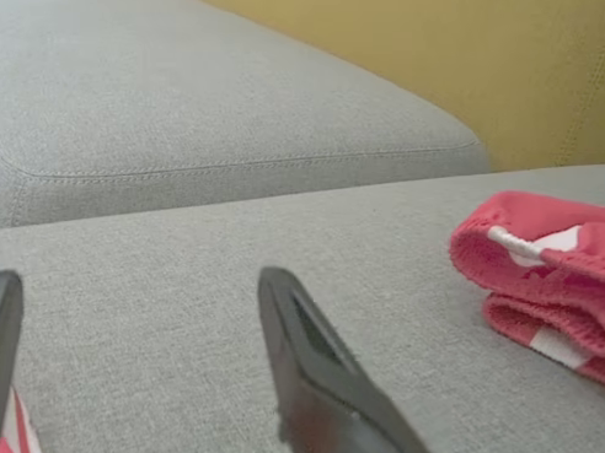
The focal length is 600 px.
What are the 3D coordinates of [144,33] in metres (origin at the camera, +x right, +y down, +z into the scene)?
(-0.214, -0.268, 0.812)

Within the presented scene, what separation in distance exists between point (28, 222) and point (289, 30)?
2.564 feet

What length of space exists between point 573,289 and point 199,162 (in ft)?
1.155

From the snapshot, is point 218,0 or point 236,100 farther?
point 218,0

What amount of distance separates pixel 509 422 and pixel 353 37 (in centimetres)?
82.7

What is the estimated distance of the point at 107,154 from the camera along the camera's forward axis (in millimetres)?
513

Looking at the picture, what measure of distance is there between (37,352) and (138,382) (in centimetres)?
4.3

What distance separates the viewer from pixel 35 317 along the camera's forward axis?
241 millimetres

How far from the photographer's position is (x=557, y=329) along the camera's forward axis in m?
0.279

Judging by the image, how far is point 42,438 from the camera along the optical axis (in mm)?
183

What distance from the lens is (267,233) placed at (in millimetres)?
352

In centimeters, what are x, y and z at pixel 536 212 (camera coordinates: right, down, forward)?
(9.9, -0.6, 29.7)

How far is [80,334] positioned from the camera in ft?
0.770

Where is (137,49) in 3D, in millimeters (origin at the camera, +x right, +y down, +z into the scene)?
(-202, -222, 731)

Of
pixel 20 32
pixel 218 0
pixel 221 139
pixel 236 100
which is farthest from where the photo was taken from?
pixel 218 0

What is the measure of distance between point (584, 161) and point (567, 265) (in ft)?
1.783

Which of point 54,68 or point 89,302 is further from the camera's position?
point 54,68

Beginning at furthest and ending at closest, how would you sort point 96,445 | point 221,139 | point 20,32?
1. point 20,32
2. point 221,139
3. point 96,445

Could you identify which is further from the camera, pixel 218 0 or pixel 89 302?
pixel 218 0

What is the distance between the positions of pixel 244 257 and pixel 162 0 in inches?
38.05

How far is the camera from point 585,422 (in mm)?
249

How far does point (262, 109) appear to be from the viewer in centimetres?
63.0

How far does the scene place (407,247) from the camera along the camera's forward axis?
1.168 ft
